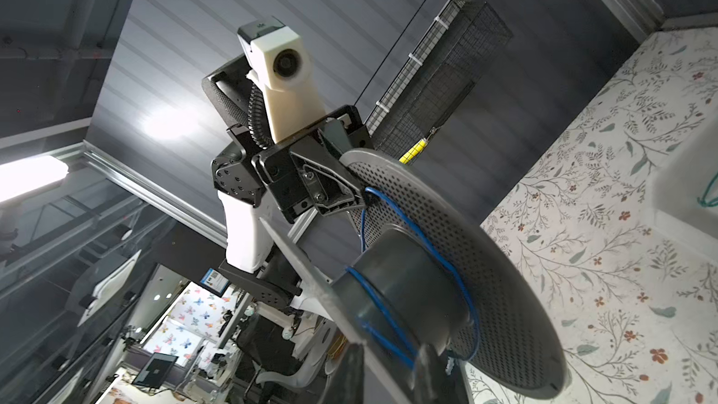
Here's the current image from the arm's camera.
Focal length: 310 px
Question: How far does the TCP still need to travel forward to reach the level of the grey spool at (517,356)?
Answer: Approximately 1.8 inches.

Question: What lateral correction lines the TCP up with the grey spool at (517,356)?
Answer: 2.8 inches right, roughly.

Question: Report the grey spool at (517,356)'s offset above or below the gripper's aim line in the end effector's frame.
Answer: The gripper should go 2.5 inches down.

